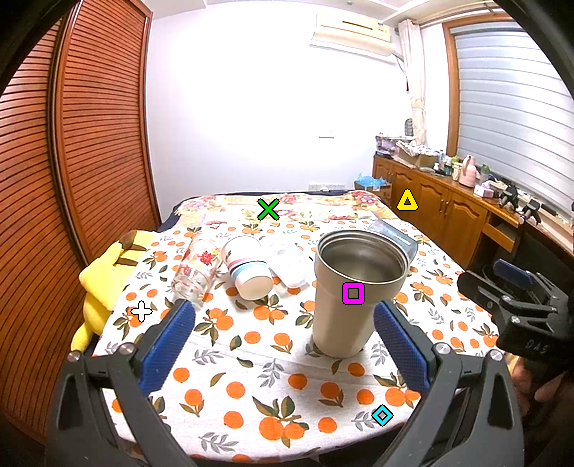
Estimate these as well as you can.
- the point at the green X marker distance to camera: 1.3 m.
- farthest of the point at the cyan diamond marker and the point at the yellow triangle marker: The point at the yellow triangle marker.
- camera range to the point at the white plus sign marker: 0.3 m.
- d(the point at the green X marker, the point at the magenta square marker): 1.2 m.
